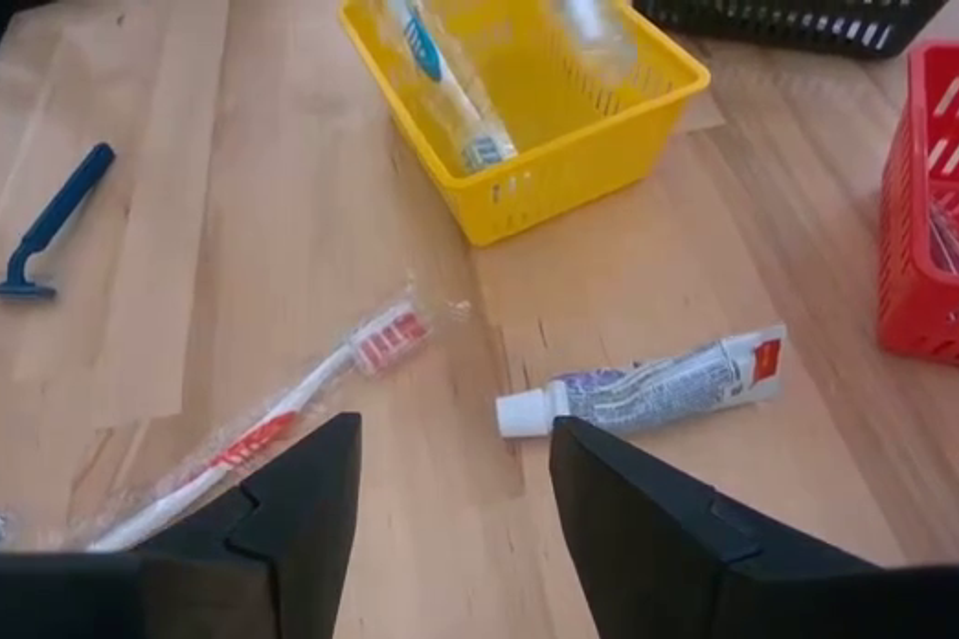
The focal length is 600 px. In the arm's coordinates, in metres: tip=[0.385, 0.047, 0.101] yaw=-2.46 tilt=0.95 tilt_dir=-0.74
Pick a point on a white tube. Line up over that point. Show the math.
White tube: pixel (649, 390)
Spot straight below the gripper: (509, 570)
Error right in the image ~ 0.053 m
Error up in the image ~ 0.053 m
Image right, in the arm's axes = (cos(yaw), sin(yaw)) = (cos(-2.46), sin(-2.46)) = (-0.777, -0.630)
Image up, in the arm's axes = (-sin(yaw), cos(yaw)) = (0.630, -0.777)
Move = error right * image right + error up * image up = 0.053 * (-0.777, -0.630) + 0.053 * (0.630, -0.777) = (-0.008, -0.075) m
Target = tip + move = (0.385, 0.047) + (-0.008, -0.075) = (0.377, -0.028) m
Length of the move = sqrt((-0.008)**2 + (-0.075)**2) = 0.075 m
Lined up to begin with (within 0.02 m)? 0.075 >= 0.02, so no
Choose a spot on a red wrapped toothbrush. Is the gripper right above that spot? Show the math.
Red wrapped toothbrush: pixel (280, 414)
Spot straight below the gripper: (509, 570)
Error right in the image ~ -0.090 m
Error up in the image ~ 0.064 m
Image right, in the arm's axes = (cos(yaw), sin(yaw)) = (cos(-2.46), sin(-2.46)) = (-0.777, -0.630)
Image up, in the arm's axes = (-sin(yaw), cos(yaw)) = (0.630, -0.777)
Move = error right * image right + error up * image up = -0.090 * (-0.777, -0.630) + 0.064 * (0.630, -0.777) = (0.110, 0.007) m
Target = tip + move = (0.385, 0.047) + (0.110, 0.007) = (0.495, 0.054) m
Length of the move = sqrt(0.110**2 + 0.007**2) = 0.110 m
Lined up (within 0.02 m)? 0.110 >= 0.02, so no
